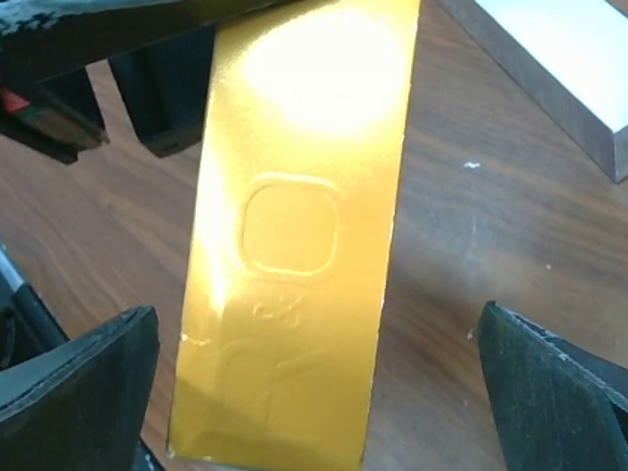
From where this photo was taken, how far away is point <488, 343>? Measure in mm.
143
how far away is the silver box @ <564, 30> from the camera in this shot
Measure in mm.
255
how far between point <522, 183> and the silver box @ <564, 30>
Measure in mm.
71
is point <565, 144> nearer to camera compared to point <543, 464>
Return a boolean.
false
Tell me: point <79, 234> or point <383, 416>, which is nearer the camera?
point <383, 416>
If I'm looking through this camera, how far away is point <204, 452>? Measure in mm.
114
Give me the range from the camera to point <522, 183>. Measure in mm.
285
